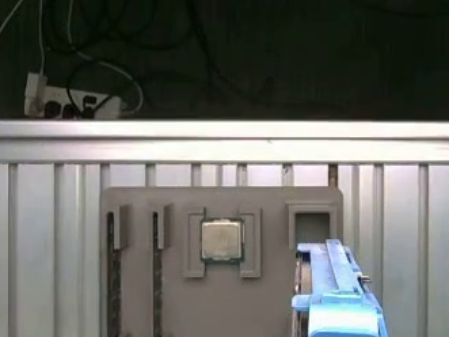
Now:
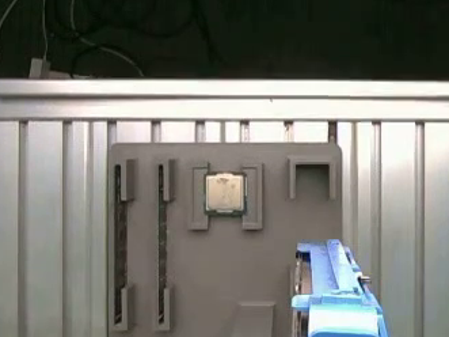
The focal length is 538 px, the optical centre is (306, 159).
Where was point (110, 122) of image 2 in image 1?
[103, 165]
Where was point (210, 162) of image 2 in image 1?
[207, 207]
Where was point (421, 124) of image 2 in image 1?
[424, 166]
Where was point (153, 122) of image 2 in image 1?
[148, 165]
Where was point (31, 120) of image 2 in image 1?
[22, 162]
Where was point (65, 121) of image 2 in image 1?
[57, 164]
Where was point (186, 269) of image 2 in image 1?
[182, 318]
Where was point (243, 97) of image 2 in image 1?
[241, 138]
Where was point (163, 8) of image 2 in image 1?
[161, 22]
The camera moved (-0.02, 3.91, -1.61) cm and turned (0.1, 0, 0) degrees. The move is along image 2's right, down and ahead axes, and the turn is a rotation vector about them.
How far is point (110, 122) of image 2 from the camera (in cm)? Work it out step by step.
Match in image 1: (103, 165)
Lens distortion: small
Without the rotation = (103, 165) rotated by (-0.1, 0, 0) degrees = (103, 166)
Shift in y = 166 - 122 = 44 px
Pixels from centre = 166 - 159 = 7 px
Depth = (focal length × move down - pixels from centre × move ahead) / shift = (538 × 3.91 - 7 × (-1.61)) / 44 = (2103.58 - (-11.27)) / 44 = 2114.85 / 44 = 48.1 cm
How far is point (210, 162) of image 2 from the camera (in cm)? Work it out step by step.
Match in image 1: (207, 207)
Lens distortion: small
Without the rotation = (207, 207) rotated by (-0.1, 0, 0) degrees = (207, 208)
Shift in y = 208 - 162 = 46 px
Pixels from centre = 208 - 159 = 49 px
Depth = (focal length × move down - pixels from centre × move ahead) / shift = (538 × 3.91 - 49 × (-1.61)) / 46 = (2103.58 - (-78.89)) / 46 = 2182.47 / 46 = 47.4 cm
